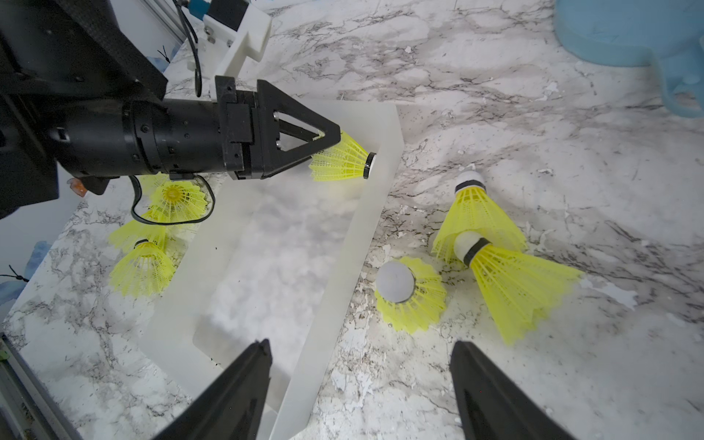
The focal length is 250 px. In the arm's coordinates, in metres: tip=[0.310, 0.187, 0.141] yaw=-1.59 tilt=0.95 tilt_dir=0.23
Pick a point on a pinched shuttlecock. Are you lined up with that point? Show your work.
Pinched shuttlecock: at (524, 283)
Spot straight below the gripper: (404, 351)
Error right in the picture: about 0.089 m
Error up in the picture: about 0.041 m
Picture right, in the arm's axes = (cos(yaw), sin(yaw)) = (cos(-1.59), sin(-1.59)) = (-0.019, -1.000)
Picture up, in the arm's axes = (-sin(yaw), cos(yaw)) = (1.000, -0.019)
Move = error right * picture right + error up * picture up = 0.089 * (-0.019, -1.000) + 0.041 * (1.000, -0.019) = (0.039, -0.090) m
Goal = tip + move = (0.310, 0.187) + (0.039, -0.090) = (0.349, 0.097) m
Distance to move = sqrt(0.039^2 + (-0.090)^2) = 0.098 m
Lined up (within 0.02 m)? 0.098 >= 0.02, so no
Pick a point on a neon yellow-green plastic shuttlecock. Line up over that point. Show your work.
Neon yellow-green plastic shuttlecock: at (409, 294)
Spot straight below the gripper: (404, 351)
Error right in the picture: about 0.015 m
Error up in the picture: about 0.033 m
Picture right, in the arm's axes = (cos(yaw), sin(yaw)) = (cos(-1.59), sin(-1.59)) = (-0.019, -1.000)
Picture up, in the arm's axes = (-sin(yaw), cos(yaw)) = (1.000, -0.019)
Move = error right * picture right + error up * picture up = 0.015 * (-0.019, -1.000) + 0.033 * (1.000, -0.019) = (0.033, -0.016) m
Goal = tip + move = (0.310, 0.187) + (0.033, -0.016) = (0.343, 0.171) m
Distance to move = sqrt(0.033^2 + (-0.016)^2) = 0.037 m
Lined up before the move (within 0.02 m)? 0.037 >= 0.02, so no
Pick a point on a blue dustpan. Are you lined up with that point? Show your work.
Blue dustpan: at (614, 32)
Spot straight below the gripper: (404, 351)
Error right in the picture: about 0.226 m
Error up in the picture: about 0.262 m
Picture right, in the arm's axes = (cos(yaw), sin(yaw)) = (cos(-1.59), sin(-1.59)) = (-0.019, -1.000)
Picture up, in the arm's axes = (-sin(yaw), cos(yaw)) = (1.000, -0.019)
Move = error right * picture right + error up * picture up = 0.226 * (-0.019, -1.000) + 0.262 * (1.000, -0.019) = (0.258, -0.231) m
Goal = tip + move = (0.310, 0.187) + (0.258, -0.231) = (0.568, -0.044) m
Distance to move = sqrt(0.258^2 + (-0.231)^2) = 0.346 m
Lined up (within 0.02 m)? 0.346 >= 0.02, so no
